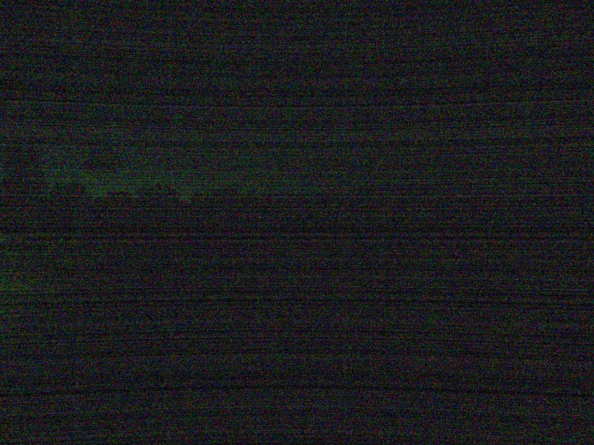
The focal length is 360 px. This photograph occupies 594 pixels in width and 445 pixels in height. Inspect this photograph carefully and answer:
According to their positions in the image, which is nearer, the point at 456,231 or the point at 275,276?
the point at 275,276

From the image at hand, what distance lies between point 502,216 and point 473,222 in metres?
3.66

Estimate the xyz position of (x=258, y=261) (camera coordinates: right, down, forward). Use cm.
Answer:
(-185, 184, 1751)

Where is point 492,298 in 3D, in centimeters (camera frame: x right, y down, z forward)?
(454, 171, 862)

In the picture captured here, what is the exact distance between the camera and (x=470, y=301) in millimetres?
8150

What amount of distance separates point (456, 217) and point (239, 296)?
162ft

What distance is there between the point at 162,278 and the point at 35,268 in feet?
25.7

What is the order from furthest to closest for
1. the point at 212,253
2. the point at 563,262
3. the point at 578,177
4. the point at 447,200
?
the point at 447,200 → the point at 578,177 → the point at 212,253 → the point at 563,262

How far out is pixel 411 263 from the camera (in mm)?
16806

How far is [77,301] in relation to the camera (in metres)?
8.02

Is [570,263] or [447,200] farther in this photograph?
[447,200]

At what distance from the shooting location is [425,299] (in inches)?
323

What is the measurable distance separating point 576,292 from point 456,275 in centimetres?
357

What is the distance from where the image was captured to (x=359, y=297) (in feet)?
27.3

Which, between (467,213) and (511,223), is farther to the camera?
(467,213)

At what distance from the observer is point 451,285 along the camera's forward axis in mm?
10811

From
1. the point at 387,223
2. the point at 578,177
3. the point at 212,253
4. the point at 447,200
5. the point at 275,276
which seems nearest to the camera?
the point at 275,276

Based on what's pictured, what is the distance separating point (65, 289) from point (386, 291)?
8.43m

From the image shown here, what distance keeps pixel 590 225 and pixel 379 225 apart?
26675 mm

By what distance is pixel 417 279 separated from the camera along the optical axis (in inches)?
484

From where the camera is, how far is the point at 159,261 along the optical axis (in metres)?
18.2

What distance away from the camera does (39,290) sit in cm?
947

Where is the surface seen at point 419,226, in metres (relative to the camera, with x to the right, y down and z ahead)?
(17.55, 0.60, 53.04)
